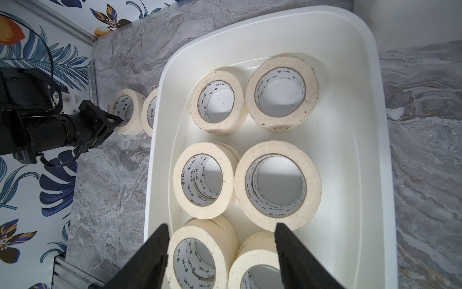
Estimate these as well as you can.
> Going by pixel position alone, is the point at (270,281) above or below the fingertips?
Below
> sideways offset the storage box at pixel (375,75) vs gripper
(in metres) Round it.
Right 0.17 m
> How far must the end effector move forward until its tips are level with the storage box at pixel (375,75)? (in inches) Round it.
5 in
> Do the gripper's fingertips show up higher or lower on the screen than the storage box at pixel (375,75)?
Lower
